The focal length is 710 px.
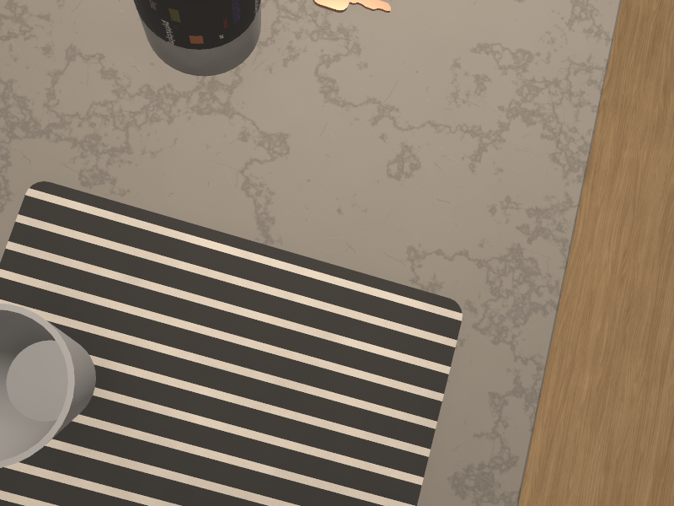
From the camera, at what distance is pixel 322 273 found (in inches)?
17.64

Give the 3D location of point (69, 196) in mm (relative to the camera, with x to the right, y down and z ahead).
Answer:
(-164, -34, 439)

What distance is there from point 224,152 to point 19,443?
207 mm

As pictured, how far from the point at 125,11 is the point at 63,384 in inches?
9.43

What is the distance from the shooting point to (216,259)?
0.44 metres

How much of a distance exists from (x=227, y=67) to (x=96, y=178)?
0.357ft

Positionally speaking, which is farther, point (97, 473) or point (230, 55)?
point (230, 55)

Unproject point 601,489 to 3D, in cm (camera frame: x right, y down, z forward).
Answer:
(41.5, 37.2, 112.3)

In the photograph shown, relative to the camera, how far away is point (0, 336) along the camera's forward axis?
0.38 meters

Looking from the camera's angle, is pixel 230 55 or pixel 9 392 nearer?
pixel 9 392

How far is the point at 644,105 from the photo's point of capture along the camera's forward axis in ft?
4.04

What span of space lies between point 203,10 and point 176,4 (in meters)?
0.01

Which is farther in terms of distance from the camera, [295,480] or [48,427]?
[295,480]

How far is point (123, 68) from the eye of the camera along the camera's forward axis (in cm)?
45.8

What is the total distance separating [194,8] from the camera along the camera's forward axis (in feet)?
1.23

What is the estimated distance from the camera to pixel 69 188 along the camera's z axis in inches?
17.31

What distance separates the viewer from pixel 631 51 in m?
1.25
